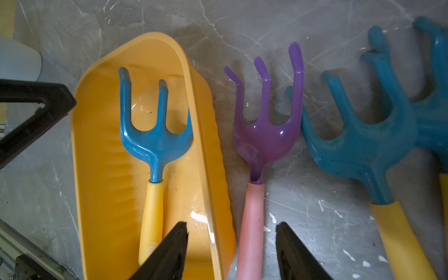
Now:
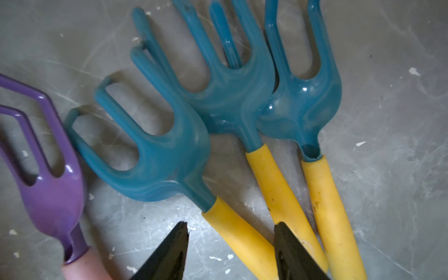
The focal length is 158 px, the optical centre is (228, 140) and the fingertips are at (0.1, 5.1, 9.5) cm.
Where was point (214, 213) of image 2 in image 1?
[386, 212]
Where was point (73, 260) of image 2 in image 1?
[256, 183]
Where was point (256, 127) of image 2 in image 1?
out of view
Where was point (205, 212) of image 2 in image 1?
[377, 206]
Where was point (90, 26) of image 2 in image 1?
[331, 35]
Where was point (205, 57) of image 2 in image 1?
[433, 75]
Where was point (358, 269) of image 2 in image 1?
out of view
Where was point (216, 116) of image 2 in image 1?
[427, 128]
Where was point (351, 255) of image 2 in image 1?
out of view
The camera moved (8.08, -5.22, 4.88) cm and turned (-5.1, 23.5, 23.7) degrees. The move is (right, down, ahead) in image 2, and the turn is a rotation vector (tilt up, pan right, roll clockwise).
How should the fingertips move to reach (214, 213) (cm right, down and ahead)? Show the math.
Match in image 1: (386, 212)
Lens distortion: small
With the camera's turn undone = (386, 212) rotated by (5.1, -23.5, -23.7) degrees = (298, 141)
Parallax in x = 298 − 214 = 84 px
Pixels from centre = 298 − 228 = 70 px
Depth = (focal length × move right − pixels from centre × move ahead) ÷ parallax = (158 × 8.08 − 70 × 4.88) ÷ 84 = (1276.64 − 341.6) ÷ 84 = 935.04 ÷ 84 = 11.1 cm
Right of the camera ≈ -1.0 cm
Down from the camera ≈ 4.8 cm
From the fingertips = (right, down, depth) − fingertips = (-1.0, 4.8, 11.1) − (0.1, 5.1, 9.5) = (-1.1, -0.3, 1.6) cm
If I closed now, would that point be between the fingertips? no
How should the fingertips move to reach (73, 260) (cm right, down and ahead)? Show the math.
Match in image 1: (256, 183)
Lens distortion: small
With the camera's turn undone = (256, 183) rotated by (5.1, -23.5, -23.7) degrees = (204, 167)
Parallax in x = 204 − 73 = 131 px
Pixels from centre = 204 − 228 = -24 px
Depth = (focal length × move right − pixels from centre × move ahead) ÷ parallax = (158 × 8.08 − (-24) × 4.88) ÷ 131 = (1276.64 − (-117.12)) ÷ 131 = 1393.76 ÷ 131 = 10.6 cm
Right of the camera ≈ -10.4 cm
Down from the camera ≈ 7.5 cm
From the fingertips = (right, down, depth) − fingertips = (-10.4, 7.5, 10.6) − (0.1, 5.1, 9.5) = (-10.5, 2.4, 1.1) cm
If I closed now, would that point be between the fingertips? no
